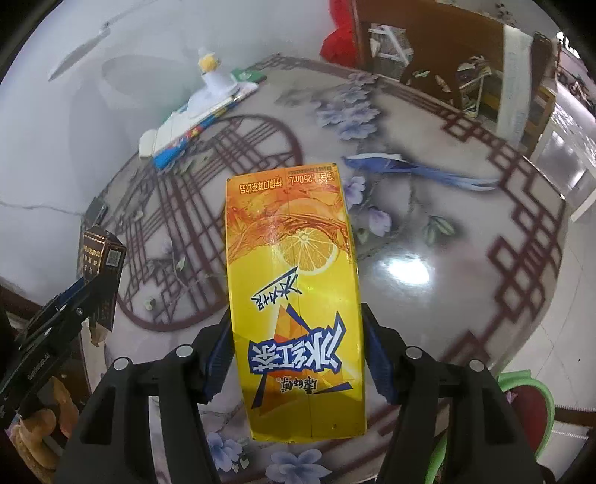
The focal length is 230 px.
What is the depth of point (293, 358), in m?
0.09
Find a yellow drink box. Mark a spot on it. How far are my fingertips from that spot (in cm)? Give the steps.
Where the fingertips would meet: at (300, 315), depth ≈ 12.9 cm
Yellow drink box: at (292, 278), depth ≈ 9.5 cm
Forward = object depth − fingertip depth = 9.5 − 12.9 = -3.4 cm
Right of the fingertips ≈ -0.3 cm
Down from the fingertips ≈ -2.5 cm
Total distance = √(forward² + right² + down²) = √((-3.4)² + (-0.3)² + (-2.5)²) = 4.2 cm
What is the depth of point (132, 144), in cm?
53.7
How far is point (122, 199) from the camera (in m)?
0.45
